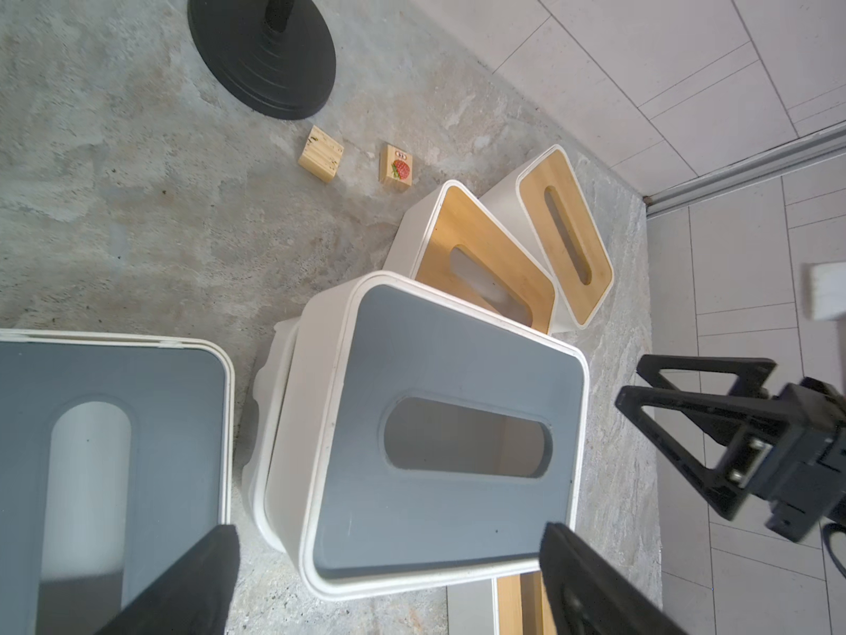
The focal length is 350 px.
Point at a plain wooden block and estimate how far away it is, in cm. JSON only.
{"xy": [321, 155], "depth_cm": 28.9}
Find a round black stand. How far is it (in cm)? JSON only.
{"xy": [265, 43], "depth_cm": 27.2}
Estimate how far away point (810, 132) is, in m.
0.53
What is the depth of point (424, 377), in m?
0.16
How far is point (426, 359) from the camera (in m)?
0.16
